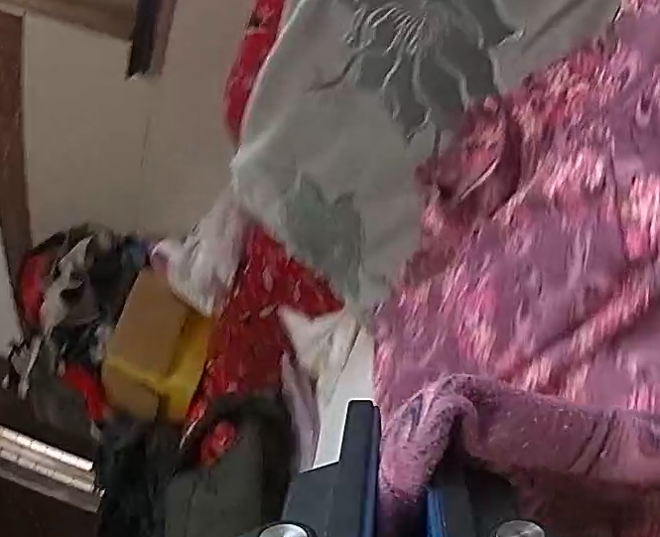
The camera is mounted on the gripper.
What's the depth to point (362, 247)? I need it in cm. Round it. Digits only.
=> 61
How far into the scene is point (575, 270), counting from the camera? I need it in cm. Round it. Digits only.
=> 31
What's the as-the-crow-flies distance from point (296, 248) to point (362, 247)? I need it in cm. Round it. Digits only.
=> 11
